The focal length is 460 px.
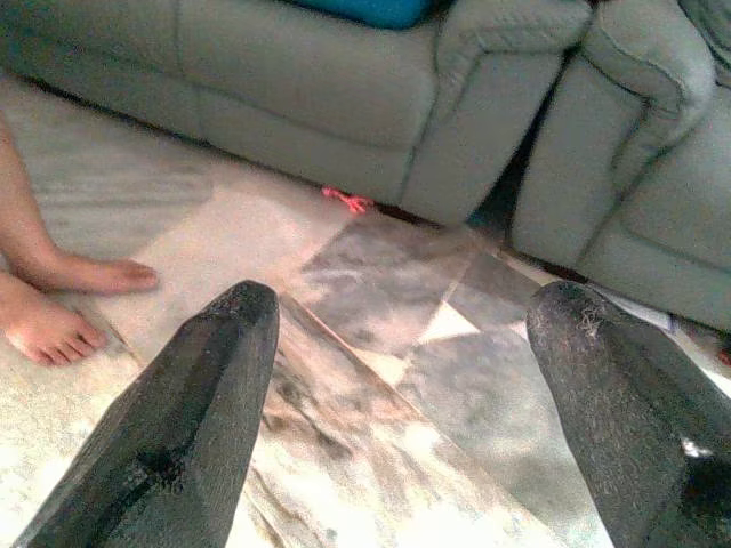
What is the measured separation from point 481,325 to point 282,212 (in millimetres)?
539

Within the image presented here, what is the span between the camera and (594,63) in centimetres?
79.1

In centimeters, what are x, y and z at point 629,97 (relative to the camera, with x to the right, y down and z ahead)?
(46.1, -30.3, 80.1)

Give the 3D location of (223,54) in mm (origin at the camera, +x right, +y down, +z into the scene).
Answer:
(-289, -443, 939)

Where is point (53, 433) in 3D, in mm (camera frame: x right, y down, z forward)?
(-494, 255, 731)

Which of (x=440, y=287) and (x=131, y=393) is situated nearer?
(x=131, y=393)

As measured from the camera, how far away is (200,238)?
3.414ft

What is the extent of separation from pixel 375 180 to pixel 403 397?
0.49 m

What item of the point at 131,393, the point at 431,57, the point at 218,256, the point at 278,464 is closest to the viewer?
the point at 131,393

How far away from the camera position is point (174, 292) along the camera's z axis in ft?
3.08

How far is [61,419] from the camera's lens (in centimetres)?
74.7

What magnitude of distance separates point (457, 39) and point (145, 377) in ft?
2.89

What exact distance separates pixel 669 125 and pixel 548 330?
0.88 meters

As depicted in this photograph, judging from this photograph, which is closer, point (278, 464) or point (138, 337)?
point (278, 464)

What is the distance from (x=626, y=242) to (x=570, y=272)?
0.18 meters

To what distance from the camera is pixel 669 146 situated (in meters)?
0.81

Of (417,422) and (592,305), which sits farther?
(417,422)

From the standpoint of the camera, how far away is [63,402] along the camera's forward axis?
76.5 centimetres

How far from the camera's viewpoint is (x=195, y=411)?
61mm

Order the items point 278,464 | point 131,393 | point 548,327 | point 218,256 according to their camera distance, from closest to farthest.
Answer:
point 131,393 < point 548,327 < point 278,464 < point 218,256

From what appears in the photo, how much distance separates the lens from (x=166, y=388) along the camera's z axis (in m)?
0.06

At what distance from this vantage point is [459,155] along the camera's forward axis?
38.27 inches

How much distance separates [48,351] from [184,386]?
0.91m
